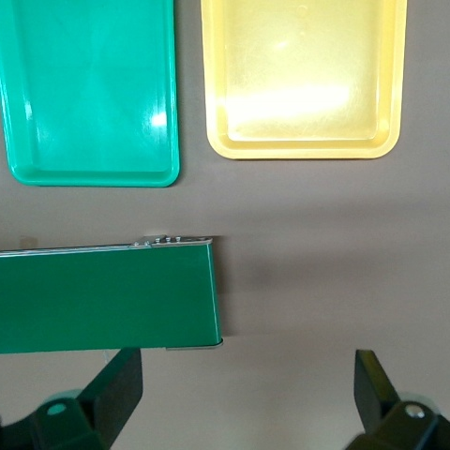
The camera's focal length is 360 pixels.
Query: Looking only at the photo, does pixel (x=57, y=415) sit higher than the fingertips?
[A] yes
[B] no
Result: [B] no
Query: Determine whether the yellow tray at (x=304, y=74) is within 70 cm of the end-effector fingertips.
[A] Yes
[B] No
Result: [A] Yes
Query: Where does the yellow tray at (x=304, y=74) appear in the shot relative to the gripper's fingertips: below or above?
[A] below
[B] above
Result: [B] above
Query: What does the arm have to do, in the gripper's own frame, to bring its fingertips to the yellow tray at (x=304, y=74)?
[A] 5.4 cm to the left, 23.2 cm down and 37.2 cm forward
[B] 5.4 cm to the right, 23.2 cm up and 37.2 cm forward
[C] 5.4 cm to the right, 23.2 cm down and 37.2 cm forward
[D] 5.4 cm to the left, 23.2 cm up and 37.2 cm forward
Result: [B] 5.4 cm to the right, 23.2 cm up and 37.2 cm forward
